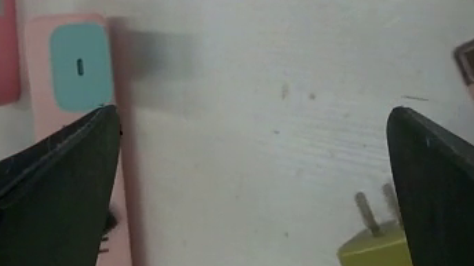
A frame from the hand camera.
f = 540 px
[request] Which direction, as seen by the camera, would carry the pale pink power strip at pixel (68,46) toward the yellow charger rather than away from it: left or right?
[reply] right
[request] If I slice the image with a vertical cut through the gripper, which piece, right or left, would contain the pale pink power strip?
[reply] left
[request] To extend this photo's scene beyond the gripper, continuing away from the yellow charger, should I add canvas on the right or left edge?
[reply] left
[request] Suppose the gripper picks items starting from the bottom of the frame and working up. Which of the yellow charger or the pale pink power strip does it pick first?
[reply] the yellow charger
